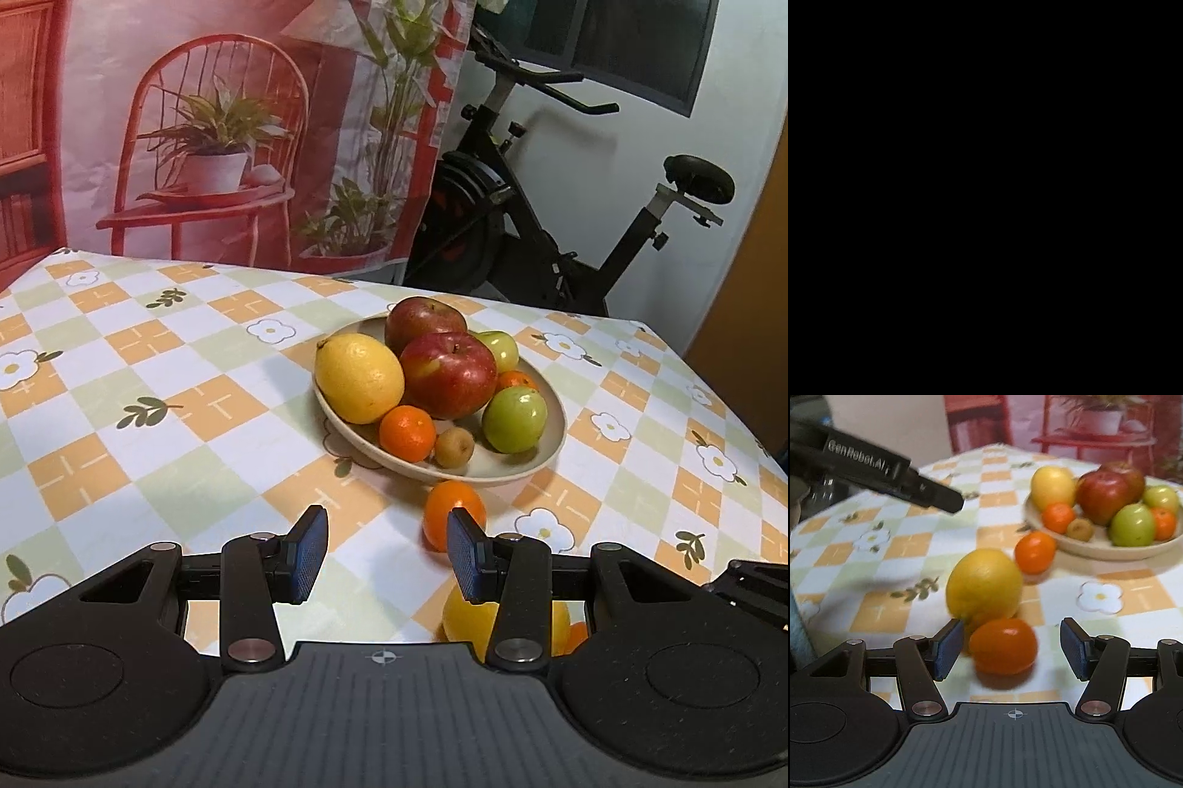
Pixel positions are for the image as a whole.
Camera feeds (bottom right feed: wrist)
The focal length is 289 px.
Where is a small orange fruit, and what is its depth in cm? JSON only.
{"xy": [1003, 645], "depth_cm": 14.1}
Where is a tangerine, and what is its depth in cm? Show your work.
Pixel: (1035, 553)
Endpoints: (1027, 575), (1041, 531)
Span in the image = sqrt((1041 - 1027)**2 + (575 - 531)**2) = 46 px
Real span ~ 4.0 cm
Depth = focal length * real span / span in the image = 289 * 4.0 / 46 = 25.1 cm
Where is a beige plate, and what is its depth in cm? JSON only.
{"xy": [1121, 551], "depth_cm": 23.9}
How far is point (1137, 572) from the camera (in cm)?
24.9
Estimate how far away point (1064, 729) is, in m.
0.049
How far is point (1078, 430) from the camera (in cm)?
89.7
